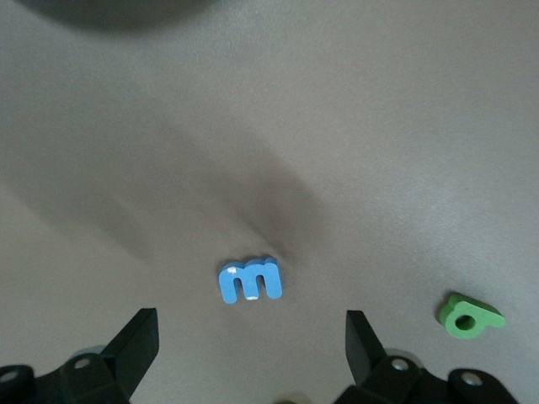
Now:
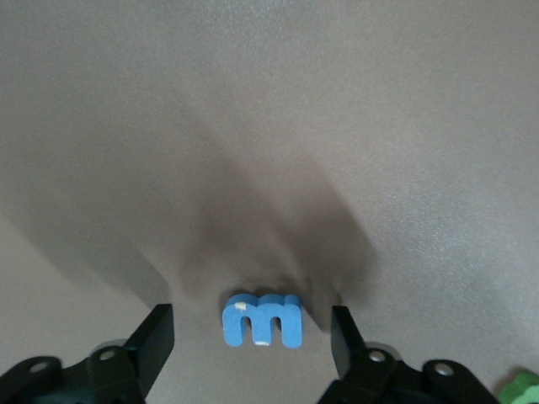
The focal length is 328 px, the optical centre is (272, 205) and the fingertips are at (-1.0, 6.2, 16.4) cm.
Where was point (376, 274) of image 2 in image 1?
[331, 232]
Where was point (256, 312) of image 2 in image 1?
[244, 273]
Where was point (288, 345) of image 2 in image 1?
[272, 297]
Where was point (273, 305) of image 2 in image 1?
[256, 266]
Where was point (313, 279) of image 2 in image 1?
[284, 243]
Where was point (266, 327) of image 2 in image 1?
[253, 284]
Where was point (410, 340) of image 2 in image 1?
[365, 281]
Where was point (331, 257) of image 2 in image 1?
[295, 223]
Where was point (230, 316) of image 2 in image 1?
[224, 279]
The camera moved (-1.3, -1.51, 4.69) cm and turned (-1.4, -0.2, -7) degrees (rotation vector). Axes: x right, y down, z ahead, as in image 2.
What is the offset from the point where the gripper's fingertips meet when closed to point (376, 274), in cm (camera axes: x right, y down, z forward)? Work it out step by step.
In image 1: (331, 232)
Lens distortion: small
Without the rotation = (331, 232) rotated by (1.4, 0.2, 7) degrees = (329, 231)
Shift in x = 329 - 376 = -47 px
Pixels from centre = 329 - 272 = 57 px
Depth = (focal length × move right - pixels from centre × move ahead) / shift = (328 × (-1.3) - 57 × 4.69) / (-47) = (-426.4 - 267.33) / (-47) = -693.73 / (-47) = 14.8 cm
Right of the camera = (x - centre x) × depth / focal length = (376 - 272) × 14.8 / 328 = 4.7 cm
Down from the camera = (y - centre y) × depth / focal length = (274 - 205) × 14.8 / 328 = 3.1 cm
From the fingertips = (right, down, depth) - fingertips = (4.7, 3.1, 14.8) - (-1.0, 6.2, 16.4) = (5.7, -3.1, -1.6) cm
Between the fingers? no
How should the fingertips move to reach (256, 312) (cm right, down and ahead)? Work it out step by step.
In image 1: (244, 273)
Lens distortion: small
Without the rotation = (244, 273) rotated by (1.4, 0.2, 7) degrees = (238, 261)
Shift in y = 261 - 312 = -51 px
Pixels from centre = 261 - 205 = 56 px
Depth = (focal length × move down - pixels from centre × move ahead) / shift = (328 × (-1.51) - 56 × 4.69) / (-51) = (-495.28 - 262.64) / (-51) = -757.92 / (-51) = 14.9 cm
Right of the camera = (x - centre x) × depth / focal length = (256 - 272) × 14.9 / 328 = -0.7 cm
Down from the camera = (y - centre y) × depth / focal length = (312 - 205) × 14.9 / 328 = 4.9 cm
From the fingertips = (right, down, depth) - fingertips = (-0.7, 4.9, 14.9) - (-1.0, 6.2, 16.4) = (0.3, -1.3, -1.5) cm
Between the fingers? maybe
